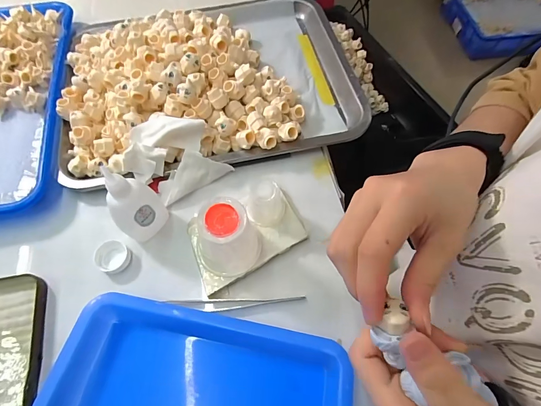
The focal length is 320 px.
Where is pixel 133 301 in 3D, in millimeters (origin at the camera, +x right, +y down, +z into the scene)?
(-114, 82, 258)

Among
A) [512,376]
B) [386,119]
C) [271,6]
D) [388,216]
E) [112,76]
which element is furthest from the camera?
[386,119]

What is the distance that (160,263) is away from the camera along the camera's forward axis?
0.298 m

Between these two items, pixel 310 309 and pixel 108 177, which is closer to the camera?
pixel 108 177

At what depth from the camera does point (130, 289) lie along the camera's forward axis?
0.287m

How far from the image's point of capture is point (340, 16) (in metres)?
0.751

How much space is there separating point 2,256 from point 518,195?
1.399 ft

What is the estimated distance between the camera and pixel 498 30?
1494 millimetres

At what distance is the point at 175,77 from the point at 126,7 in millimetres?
355

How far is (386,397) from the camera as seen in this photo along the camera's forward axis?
18.1 cm

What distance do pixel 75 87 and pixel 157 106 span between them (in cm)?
10.1

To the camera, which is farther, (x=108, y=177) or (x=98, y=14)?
(x=98, y=14)

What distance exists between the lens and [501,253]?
0.640 ft

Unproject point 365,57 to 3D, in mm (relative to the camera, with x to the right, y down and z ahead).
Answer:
(205, -316, 700)

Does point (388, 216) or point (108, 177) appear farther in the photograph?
point (108, 177)

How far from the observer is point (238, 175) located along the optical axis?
0.340m

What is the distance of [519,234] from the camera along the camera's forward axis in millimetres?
186

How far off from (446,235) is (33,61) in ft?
1.587

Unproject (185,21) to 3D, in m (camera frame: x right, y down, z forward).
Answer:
(-0.104, -0.221, 0.387)

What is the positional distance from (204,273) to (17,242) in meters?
0.191

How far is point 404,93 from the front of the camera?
2.301 feet

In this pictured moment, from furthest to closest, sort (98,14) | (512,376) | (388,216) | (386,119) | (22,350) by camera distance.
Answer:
1. (386,119)
2. (98,14)
3. (22,350)
4. (512,376)
5. (388,216)

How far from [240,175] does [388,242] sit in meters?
0.203
